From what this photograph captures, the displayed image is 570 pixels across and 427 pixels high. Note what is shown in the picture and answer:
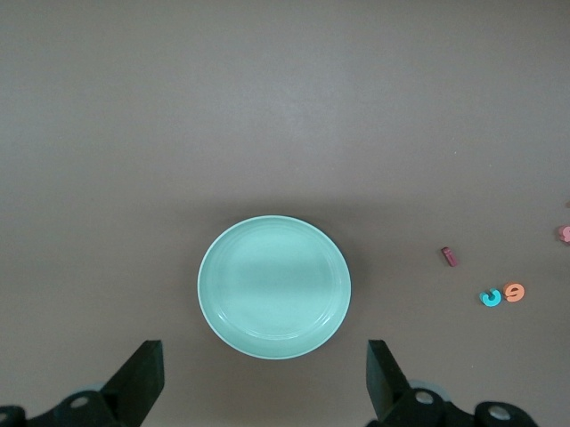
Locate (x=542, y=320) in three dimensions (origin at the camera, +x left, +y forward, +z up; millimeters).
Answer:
(-353, 473, -143)

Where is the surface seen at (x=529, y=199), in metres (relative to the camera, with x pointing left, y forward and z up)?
(-0.313, 0.443, 0.023)

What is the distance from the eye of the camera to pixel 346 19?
1.336ft

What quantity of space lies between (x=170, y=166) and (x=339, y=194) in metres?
0.221

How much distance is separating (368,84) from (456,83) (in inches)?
4.24

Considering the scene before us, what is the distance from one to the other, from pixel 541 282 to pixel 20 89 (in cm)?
72.2

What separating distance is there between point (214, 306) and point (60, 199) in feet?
0.815

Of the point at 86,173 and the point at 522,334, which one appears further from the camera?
the point at 522,334

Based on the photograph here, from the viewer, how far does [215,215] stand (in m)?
0.455

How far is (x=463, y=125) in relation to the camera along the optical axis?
16.84 inches

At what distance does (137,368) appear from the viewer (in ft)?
0.408

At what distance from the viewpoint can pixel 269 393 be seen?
1.646 ft

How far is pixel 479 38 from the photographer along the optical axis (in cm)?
40.9

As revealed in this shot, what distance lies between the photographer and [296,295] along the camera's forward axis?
46.9 cm

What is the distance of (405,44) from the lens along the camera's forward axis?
16.19 inches

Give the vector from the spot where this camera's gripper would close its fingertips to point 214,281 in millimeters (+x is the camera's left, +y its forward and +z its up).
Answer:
(88, 297, -24)

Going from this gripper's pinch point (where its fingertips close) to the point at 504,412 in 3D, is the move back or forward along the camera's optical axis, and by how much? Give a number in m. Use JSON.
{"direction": "back", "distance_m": 0.070}

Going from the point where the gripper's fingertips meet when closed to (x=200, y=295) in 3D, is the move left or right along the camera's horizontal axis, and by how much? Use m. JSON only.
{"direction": "left", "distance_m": 0.102}

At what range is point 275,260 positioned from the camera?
46.2 cm

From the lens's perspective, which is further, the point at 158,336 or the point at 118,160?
the point at 158,336

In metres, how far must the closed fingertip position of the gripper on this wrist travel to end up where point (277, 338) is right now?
0.328

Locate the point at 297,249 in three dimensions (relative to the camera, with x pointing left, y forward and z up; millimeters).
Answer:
(-12, 458, -43)

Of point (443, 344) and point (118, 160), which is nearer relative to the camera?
point (118, 160)

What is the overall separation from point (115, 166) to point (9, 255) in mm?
199

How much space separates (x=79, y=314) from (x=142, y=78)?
33.5 cm
